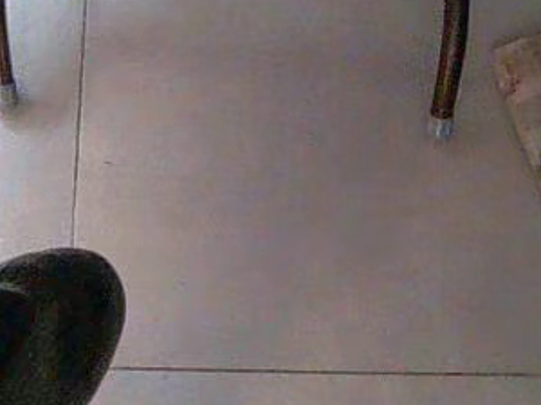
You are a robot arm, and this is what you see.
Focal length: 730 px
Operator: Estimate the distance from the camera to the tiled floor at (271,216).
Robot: 64.8 cm
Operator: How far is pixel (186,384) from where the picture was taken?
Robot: 62.6 cm
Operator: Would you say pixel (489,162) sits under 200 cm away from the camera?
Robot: yes
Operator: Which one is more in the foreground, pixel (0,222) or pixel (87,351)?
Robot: pixel (87,351)
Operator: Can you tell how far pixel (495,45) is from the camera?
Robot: 69.9 cm
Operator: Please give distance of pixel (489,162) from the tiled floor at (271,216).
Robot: 21.4 cm
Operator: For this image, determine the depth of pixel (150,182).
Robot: 64.6 cm
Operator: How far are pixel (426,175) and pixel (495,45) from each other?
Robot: 14.8 cm
